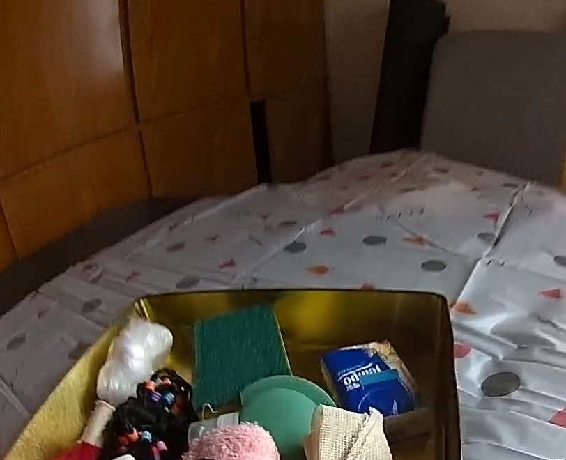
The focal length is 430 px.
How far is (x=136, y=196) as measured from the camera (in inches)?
41.67

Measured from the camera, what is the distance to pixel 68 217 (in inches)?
36.30

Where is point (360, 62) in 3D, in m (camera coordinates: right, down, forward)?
(0.239, -0.607, 1.435)

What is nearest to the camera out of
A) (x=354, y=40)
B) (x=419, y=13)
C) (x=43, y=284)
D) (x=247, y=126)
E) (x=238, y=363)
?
(x=238, y=363)

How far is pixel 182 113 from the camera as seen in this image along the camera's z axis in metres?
1.122

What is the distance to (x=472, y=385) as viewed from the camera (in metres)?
0.277

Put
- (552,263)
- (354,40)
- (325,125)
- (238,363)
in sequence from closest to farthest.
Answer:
(238,363) < (552,263) < (354,40) < (325,125)

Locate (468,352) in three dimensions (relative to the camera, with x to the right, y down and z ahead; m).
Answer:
(0.148, 0.095, 0.309)

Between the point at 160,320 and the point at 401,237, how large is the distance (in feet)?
1.018

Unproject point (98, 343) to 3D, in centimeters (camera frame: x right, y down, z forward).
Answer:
(-15.7, 8.2, 32.6)

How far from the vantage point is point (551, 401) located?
240 mm

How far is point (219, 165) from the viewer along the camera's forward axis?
4.099ft

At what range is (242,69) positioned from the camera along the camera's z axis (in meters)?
1.238

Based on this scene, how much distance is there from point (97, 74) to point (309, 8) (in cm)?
79.8

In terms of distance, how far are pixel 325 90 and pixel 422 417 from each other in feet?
4.760

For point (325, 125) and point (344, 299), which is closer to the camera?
point (344, 299)

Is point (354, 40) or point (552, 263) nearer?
point (552, 263)

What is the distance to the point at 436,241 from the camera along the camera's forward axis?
50.7 cm

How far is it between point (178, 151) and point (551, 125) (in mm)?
920

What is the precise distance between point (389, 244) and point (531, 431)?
1.041ft

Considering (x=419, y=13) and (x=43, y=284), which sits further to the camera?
(x=419, y=13)

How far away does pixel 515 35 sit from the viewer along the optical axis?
0.881 m

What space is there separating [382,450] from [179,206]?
74.6cm
